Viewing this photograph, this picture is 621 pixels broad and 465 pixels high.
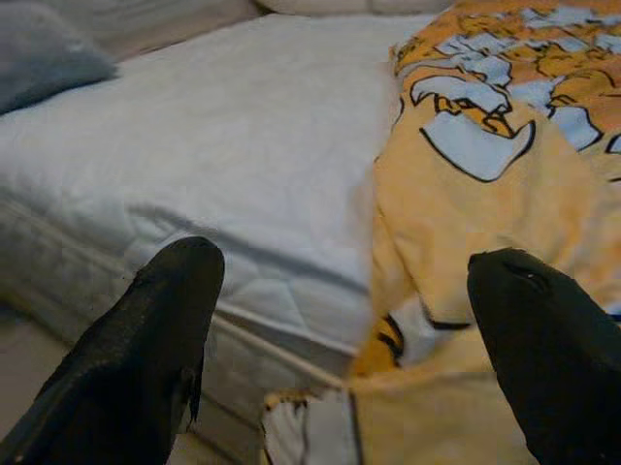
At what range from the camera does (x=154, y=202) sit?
509 mm

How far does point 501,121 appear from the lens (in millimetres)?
469

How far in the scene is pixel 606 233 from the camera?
0.307 meters

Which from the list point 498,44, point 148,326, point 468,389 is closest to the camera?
point 148,326

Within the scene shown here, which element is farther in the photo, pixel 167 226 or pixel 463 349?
pixel 167 226

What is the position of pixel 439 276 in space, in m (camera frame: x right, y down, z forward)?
(0.092, 0.030, 0.293)

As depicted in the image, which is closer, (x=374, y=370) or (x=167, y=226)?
(x=374, y=370)

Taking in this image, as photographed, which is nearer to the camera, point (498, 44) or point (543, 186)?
point (543, 186)

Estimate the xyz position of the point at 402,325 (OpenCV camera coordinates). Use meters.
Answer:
(0.066, 0.067, 0.299)

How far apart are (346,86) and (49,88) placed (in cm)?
67.5

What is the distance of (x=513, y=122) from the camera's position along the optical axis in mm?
466

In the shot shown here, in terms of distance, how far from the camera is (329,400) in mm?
339

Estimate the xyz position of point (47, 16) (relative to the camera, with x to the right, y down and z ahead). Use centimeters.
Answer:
(-59.8, -49.1, 88.9)

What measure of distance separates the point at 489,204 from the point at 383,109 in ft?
1.171

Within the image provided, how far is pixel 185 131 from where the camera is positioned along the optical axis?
67.2cm

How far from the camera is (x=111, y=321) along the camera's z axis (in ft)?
0.213

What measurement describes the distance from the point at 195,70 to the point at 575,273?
934mm

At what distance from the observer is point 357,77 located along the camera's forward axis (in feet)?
2.615

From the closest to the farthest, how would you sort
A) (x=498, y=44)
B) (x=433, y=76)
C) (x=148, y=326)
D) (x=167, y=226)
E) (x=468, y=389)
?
(x=148, y=326) < (x=468, y=389) < (x=167, y=226) < (x=433, y=76) < (x=498, y=44)

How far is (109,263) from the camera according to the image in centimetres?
55.7

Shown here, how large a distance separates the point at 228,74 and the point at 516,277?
0.936 m

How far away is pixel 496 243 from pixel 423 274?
6.0 cm

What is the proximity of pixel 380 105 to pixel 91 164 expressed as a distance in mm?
475
